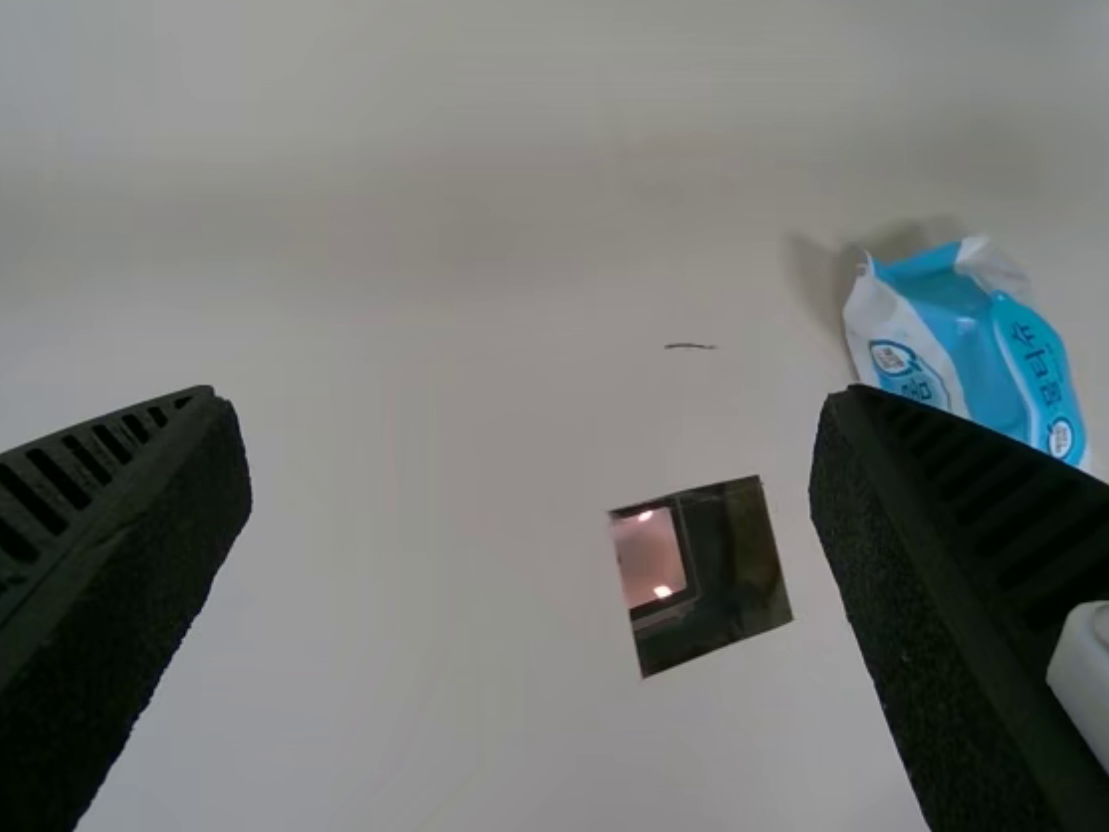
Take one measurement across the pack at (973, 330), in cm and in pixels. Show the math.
True size ≈ 8.8 cm
Edges: (854, 283), (1069, 368)
Size in pixels = √((1069 - 854)² + (368 - 283)²) = 231 px
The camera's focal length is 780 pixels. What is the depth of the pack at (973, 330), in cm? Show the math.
Depth = focal length · true size / size in pixels = 780 · 8.8 / 231 = 29.7 cm
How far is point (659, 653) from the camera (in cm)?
28.1
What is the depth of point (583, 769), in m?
0.262
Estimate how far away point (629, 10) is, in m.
0.340
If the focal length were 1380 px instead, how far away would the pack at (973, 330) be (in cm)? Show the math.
Depth = focal length · true size / size in pixels = 1380 · 8.8 / 231 = 52.6 cm
